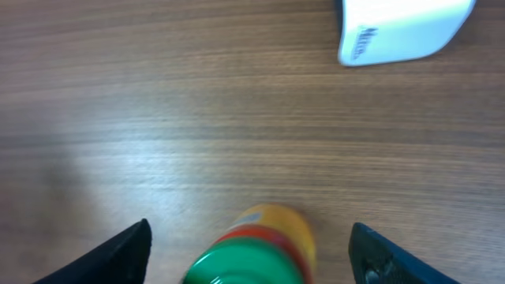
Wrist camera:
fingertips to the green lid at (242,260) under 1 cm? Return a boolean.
False
